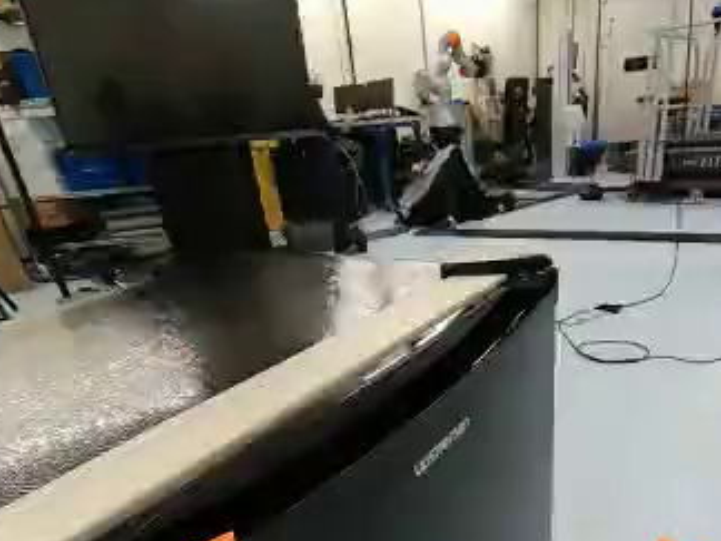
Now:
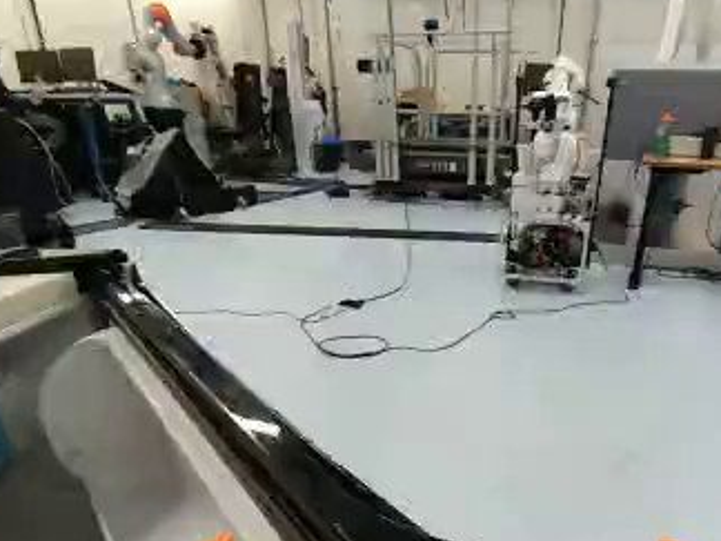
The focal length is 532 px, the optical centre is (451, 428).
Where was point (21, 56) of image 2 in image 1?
[337, 91]
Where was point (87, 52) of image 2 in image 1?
[388, 82]
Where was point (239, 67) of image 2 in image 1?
[510, 82]
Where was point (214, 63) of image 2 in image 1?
[488, 80]
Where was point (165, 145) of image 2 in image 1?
[443, 161]
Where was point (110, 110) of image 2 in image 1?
[400, 132]
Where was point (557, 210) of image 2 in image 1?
out of view
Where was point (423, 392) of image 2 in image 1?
[692, 407]
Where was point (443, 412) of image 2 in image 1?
[716, 431]
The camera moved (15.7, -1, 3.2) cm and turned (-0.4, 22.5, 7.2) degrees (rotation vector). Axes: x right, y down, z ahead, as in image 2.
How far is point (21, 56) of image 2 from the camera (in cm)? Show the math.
Same point in image 1: (337, 91)
Lens distortion: too large to triangulate
Depth by eye ~ 526.9 cm
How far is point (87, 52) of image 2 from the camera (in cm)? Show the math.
Same point in image 1: (388, 82)
Lens distortion: too large to triangulate
Depth by eye ~ 544.0 cm
